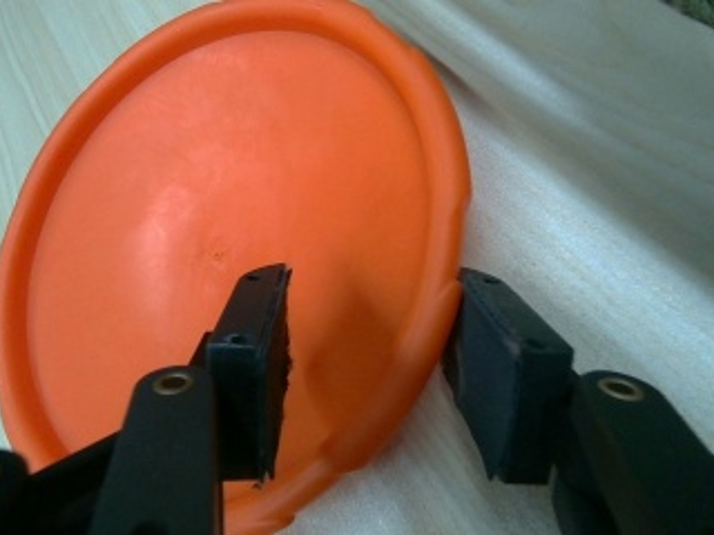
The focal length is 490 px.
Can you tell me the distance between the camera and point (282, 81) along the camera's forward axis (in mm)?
141

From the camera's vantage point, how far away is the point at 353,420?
0.098 meters

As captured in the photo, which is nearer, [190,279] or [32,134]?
[190,279]

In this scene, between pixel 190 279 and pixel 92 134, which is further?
pixel 92 134

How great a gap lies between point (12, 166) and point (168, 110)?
0.339ft

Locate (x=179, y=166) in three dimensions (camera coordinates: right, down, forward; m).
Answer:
(-0.056, -0.032, 0.148)

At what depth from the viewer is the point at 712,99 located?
108 mm

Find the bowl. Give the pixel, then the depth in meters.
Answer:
(215, 244), 0.138 meters

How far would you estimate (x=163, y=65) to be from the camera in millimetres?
157

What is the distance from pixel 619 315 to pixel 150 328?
11.8 cm

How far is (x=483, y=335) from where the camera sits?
7.8cm

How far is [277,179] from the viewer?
0.136 m

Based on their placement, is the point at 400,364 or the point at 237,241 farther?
the point at 237,241

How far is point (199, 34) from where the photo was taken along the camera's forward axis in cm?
15.2

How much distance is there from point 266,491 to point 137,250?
3.32 inches

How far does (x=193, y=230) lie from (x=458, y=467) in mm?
96

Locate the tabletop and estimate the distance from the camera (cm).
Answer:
[650,201], 10.6 cm

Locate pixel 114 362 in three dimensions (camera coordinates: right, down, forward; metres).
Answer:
(-0.070, 0.027, 0.134)

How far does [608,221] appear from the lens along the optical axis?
108mm
